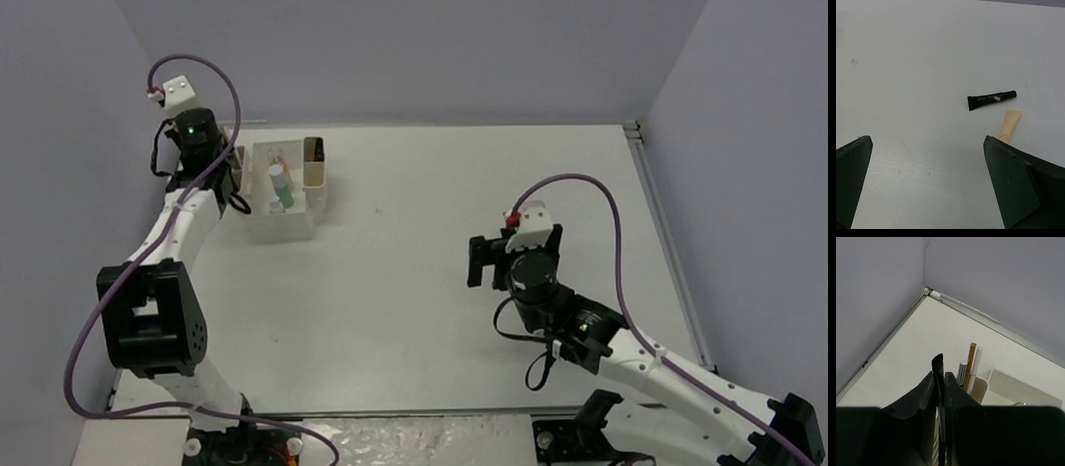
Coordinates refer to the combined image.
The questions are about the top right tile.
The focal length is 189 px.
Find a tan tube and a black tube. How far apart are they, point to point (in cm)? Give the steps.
Tan tube: at (1010, 123), depth ~ 34.9 cm
Black tube: at (993, 100), depth ~ 36.3 cm
Difference across the image ~ 5.2 cm
Depth difference = 36.3 - 34.9 = 1.4 cm
Straight-line distance = sqrt(difference across the image**2 + depth difference**2) = sqrt(5.2**2 + 1.4**2) = 5.4 cm
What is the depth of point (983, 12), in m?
0.488
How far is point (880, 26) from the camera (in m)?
0.477
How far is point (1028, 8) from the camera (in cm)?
48.9
